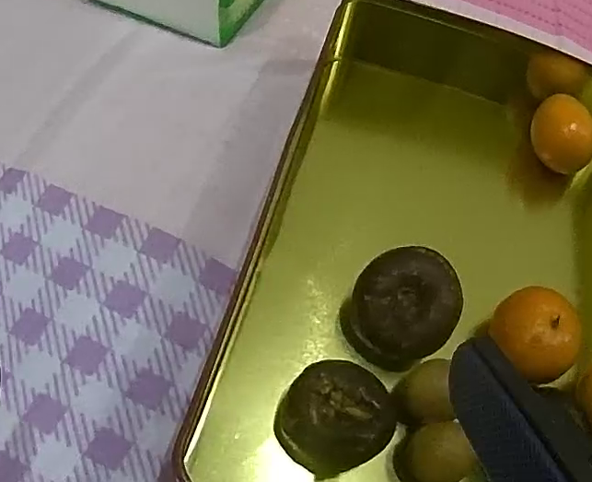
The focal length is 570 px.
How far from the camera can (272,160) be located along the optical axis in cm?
25.0

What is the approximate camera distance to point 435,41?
268 millimetres

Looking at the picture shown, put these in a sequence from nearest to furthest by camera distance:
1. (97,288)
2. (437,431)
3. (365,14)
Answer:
1. (437,431)
2. (97,288)
3. (365,14)

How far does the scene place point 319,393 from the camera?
0.594 feet

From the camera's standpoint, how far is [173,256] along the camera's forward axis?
8.54 inches

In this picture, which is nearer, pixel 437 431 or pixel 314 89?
pixel 437 431

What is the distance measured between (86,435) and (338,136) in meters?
0.17

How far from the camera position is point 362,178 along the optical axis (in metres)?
0.25

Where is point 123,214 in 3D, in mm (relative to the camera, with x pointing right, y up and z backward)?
(-70, 10, -223)

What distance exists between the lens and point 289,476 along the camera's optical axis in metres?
0.18

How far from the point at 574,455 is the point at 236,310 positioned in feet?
0.35

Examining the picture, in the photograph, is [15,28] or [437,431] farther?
[15,28]

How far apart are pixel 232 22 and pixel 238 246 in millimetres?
130

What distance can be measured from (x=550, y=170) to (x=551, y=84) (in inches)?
1.77

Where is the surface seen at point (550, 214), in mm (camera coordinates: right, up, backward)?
(126, 10, -259)

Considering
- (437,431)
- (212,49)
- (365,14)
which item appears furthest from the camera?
(212,49)

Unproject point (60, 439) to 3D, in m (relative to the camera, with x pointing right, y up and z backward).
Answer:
(-0.079, -0.071, -0.175)

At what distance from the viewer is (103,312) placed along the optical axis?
0.20m

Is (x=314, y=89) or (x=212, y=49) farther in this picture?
(x=212, y=49)

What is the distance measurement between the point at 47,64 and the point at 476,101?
229 mm

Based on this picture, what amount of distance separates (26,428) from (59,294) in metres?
0.05

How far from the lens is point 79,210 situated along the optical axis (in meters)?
0.22

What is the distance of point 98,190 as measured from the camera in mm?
227
